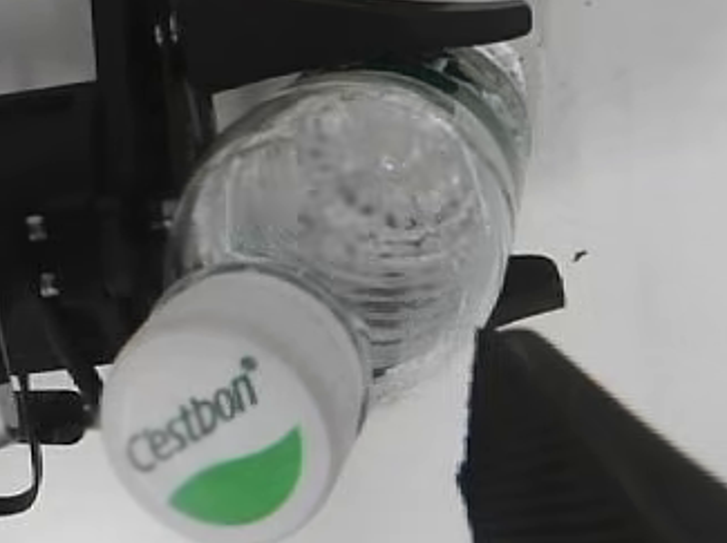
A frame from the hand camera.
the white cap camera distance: 133 mm
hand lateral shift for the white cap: 2 mm to the right
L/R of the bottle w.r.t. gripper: Right
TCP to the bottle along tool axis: 63 mm
